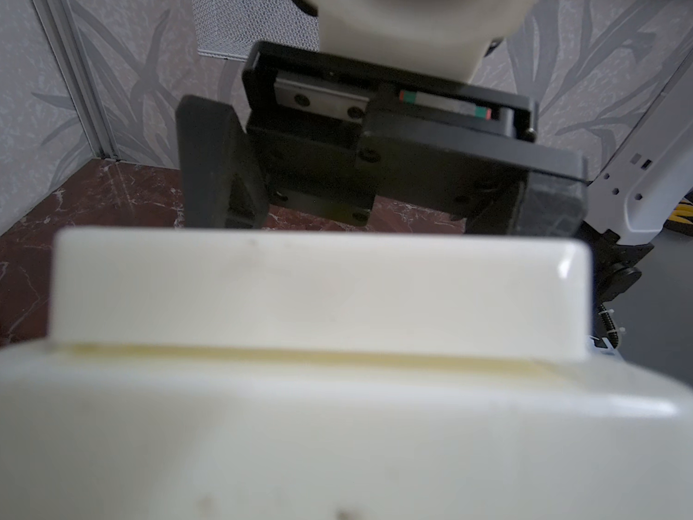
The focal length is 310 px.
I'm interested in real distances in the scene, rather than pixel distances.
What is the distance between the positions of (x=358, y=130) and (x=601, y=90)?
688 millimetres

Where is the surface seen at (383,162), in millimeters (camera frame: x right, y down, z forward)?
(12, -30, 102)

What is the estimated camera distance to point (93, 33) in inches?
19.51

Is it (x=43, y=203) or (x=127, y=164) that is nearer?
(x=43, y=203)

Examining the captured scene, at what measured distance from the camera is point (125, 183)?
51.6 centimetres

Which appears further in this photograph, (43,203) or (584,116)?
(584,116)

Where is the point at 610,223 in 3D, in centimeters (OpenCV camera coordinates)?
(26.2, -3.5, 33.1)

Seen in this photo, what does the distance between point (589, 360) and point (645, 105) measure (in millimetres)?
790

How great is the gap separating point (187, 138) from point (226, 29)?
441mm

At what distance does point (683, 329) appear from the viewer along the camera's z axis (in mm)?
485

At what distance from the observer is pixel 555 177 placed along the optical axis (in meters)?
0.087

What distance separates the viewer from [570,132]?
0.625 metres

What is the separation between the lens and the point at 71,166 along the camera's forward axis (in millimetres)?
536

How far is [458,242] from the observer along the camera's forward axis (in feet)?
0.155

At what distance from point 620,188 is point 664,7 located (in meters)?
0.412

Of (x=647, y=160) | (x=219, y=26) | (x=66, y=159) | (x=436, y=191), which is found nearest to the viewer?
(x=436, y=191)

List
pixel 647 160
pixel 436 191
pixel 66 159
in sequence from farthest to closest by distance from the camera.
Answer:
pixel 66 159
pixel 647 160
pixel 436 191

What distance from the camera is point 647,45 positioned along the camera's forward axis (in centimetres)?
53.9

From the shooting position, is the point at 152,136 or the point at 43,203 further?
the point at 152,136

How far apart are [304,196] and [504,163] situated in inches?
2.77

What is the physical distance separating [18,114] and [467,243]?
2.260 feet

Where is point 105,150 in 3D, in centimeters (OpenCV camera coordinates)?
(-49.3, -20.9, 59.6)

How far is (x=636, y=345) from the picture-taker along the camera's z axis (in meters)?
0.449
